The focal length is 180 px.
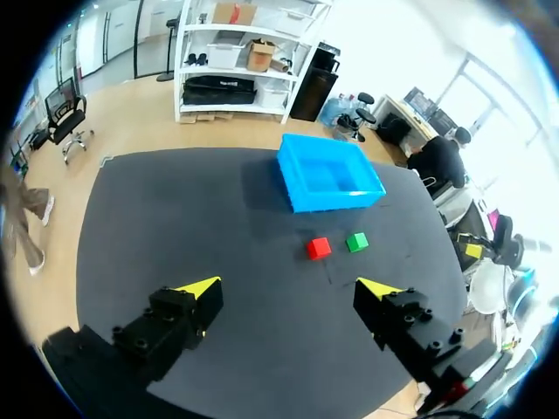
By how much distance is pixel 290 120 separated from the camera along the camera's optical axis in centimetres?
189.8

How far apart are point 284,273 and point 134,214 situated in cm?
28.9

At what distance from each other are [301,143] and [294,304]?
0.337 meters

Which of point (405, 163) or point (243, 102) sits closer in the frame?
point (243, 102)

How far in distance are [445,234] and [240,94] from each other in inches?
73.40

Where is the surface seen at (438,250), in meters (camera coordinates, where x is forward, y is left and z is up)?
(0.488, -0.539, -0.131)

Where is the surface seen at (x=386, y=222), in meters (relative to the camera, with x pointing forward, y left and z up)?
(0.449, -0.268, -0.023)

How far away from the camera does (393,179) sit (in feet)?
1.924

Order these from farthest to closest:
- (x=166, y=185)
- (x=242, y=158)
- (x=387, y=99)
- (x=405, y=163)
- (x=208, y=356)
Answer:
(x=405, y=163) > (x=387, y=99) > (x=242, y=158) > (x=166, y=185) > (x=208, y=356)

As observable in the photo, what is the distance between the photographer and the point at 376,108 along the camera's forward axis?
7.303ft

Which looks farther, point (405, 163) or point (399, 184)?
point (405, 163)

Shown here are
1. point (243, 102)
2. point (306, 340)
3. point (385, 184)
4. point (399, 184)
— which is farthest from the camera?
point (243, 102)

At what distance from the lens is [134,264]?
0.678ft

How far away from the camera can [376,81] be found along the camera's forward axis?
5.814ft

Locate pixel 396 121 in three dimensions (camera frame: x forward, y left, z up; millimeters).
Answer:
(2161, -1623, 1379)

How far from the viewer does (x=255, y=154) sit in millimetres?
418

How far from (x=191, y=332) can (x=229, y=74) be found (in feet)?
6.853

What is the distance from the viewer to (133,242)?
0.222 meters

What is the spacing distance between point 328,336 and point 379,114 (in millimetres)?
2995

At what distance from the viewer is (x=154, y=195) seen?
0.277 m

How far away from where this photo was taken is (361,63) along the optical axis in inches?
60.04

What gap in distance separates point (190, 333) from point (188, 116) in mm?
1905

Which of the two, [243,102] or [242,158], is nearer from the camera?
[242,158]
